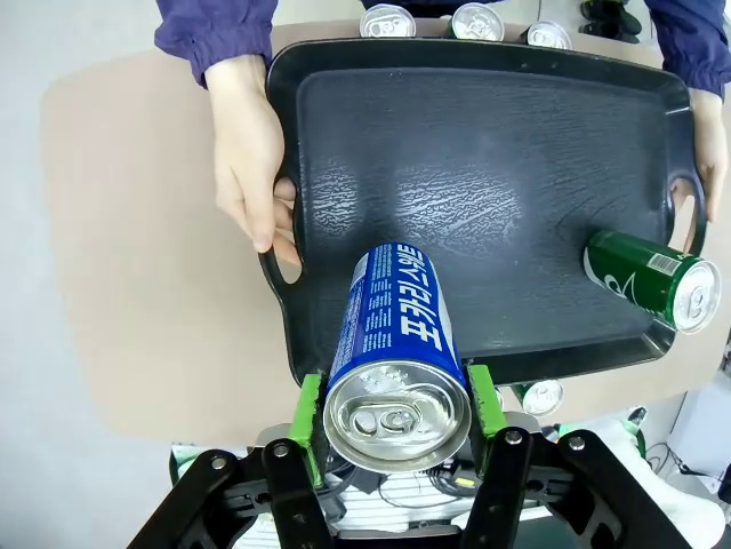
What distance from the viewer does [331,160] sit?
1.048 ft

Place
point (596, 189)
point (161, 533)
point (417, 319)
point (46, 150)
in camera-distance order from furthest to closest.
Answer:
1. point (46, 150)
2. point (596, 189)
3. point (417, 319)
4. point (161, 533)

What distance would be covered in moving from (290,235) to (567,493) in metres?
0.267

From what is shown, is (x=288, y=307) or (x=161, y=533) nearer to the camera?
(x=161, y=533)

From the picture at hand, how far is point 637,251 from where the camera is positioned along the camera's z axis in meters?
0.266

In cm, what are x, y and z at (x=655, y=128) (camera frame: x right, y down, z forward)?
(28.1, -14.6, 31.0)

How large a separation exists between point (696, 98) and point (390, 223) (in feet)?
1.088

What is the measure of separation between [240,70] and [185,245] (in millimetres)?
323

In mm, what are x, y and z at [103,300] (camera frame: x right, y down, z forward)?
(-392, 31, 536)

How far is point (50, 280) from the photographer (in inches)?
57.27

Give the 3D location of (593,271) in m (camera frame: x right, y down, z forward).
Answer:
(0.199, -0.007, 0.321)

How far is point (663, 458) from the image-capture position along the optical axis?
183.3 centimetres

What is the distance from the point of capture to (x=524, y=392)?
0.426 meters

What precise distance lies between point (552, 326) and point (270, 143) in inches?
11.51

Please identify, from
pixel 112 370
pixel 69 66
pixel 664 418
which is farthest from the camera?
pixel 664 418

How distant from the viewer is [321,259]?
13.34 inches

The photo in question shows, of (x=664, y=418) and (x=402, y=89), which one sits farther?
(x=664, y=418)

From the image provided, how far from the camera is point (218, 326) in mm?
548

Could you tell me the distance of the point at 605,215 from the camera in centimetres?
33.2

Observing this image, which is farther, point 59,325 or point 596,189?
point 59,325

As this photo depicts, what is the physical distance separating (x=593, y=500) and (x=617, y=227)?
329 mm

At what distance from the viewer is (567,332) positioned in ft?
1.190

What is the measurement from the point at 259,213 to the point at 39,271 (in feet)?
5.940
